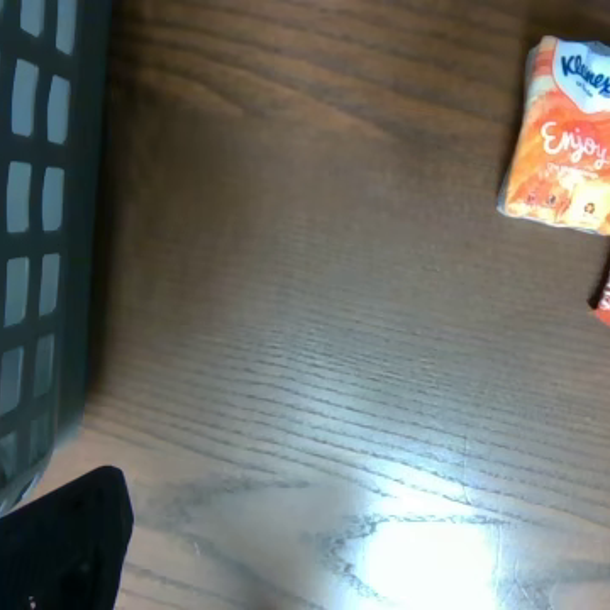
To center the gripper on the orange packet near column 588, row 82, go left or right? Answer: right
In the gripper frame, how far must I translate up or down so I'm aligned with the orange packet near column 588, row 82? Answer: 5.6 centimetres up
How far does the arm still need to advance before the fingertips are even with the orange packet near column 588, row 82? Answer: approximately 17.0 centimetres
